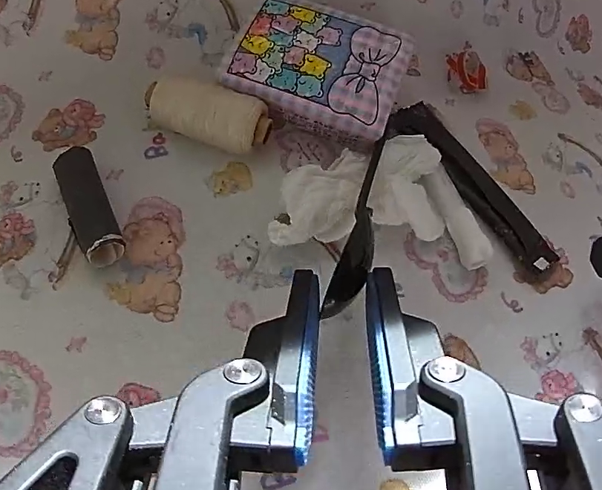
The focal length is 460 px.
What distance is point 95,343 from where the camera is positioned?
141mm

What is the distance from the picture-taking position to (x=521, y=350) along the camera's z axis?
158mm

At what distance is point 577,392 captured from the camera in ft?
0.49

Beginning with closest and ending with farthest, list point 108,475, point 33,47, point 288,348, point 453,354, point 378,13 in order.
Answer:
point 108,475, point 288,348, point 453,354, point 33,47, point 378,13

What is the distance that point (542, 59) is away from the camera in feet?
0.86

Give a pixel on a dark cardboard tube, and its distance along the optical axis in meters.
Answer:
(89, 207), 0.155 meters

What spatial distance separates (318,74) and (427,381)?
13.7 centimetres

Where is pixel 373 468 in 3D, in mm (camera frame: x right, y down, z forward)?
(21, 72, 133)

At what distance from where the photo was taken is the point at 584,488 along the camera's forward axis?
4.8cm

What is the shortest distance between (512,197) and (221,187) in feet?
0.43

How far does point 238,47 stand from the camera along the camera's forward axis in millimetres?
178

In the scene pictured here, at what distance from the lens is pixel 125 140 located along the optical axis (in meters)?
0.18

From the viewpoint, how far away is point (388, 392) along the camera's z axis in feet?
0.25

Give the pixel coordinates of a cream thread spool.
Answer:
(208,114)

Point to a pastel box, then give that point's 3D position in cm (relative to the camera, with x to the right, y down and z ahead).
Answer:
(318, 65), at (0.7, -7.3, 17.7)

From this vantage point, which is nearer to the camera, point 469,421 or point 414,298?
point 469,421

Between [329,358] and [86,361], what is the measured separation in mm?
82

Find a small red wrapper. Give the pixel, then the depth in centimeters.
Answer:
(465,72), 22.3 centimeters

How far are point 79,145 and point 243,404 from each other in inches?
6.03

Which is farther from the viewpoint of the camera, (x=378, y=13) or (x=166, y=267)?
(x=378, y=13)

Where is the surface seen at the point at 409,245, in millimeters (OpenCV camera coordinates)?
(42, 1, 177)
